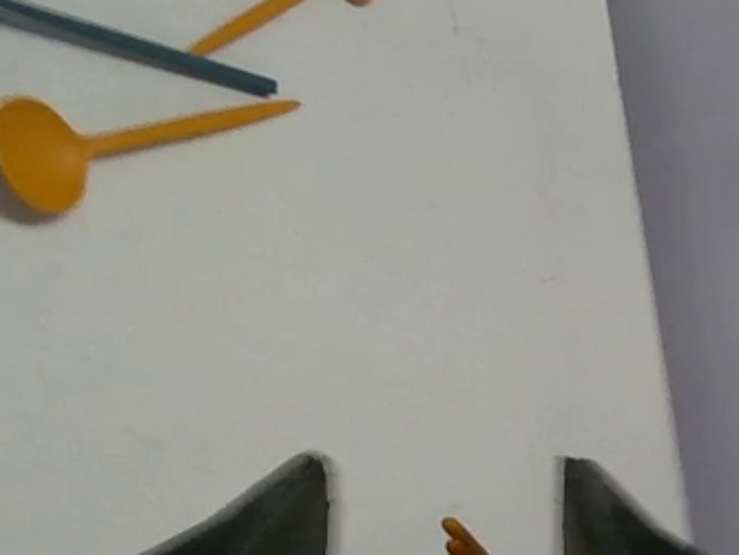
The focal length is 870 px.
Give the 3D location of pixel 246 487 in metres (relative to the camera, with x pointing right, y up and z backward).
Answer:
(-0.052, -0.090, -0.373)

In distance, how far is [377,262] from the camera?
47.5 centimetres

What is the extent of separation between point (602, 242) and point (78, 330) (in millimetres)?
483

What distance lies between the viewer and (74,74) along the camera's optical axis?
0.357 metres

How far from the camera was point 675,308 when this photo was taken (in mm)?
814

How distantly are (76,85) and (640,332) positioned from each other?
52.9 cm

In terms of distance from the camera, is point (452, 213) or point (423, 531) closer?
point (423, 531)

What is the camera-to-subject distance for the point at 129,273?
35.5cm

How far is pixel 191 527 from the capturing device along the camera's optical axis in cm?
34.7

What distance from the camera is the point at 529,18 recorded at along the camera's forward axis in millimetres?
685

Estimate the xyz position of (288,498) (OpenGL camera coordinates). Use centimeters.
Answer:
(-1.1, -3.1, -12.2)

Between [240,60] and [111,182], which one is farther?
[240,60]

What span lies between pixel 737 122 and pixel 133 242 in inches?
24.78

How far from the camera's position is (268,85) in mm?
433

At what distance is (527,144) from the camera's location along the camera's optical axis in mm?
640

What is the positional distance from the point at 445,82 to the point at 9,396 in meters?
0.351

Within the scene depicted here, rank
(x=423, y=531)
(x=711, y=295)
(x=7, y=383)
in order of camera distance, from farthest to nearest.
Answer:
(x=711, y=295) → (x=423, y=531) → (x=7, y=383)

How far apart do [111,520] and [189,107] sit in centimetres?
18.0

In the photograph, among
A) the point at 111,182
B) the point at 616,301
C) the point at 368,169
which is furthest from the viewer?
the point at 616,301

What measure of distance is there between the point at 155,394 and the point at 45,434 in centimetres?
4.8

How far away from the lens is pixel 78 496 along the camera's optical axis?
0.316m

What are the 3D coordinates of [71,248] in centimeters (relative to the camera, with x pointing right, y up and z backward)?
(-10.9, 1.0, -33.9)

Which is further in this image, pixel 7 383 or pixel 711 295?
pixel 711 295
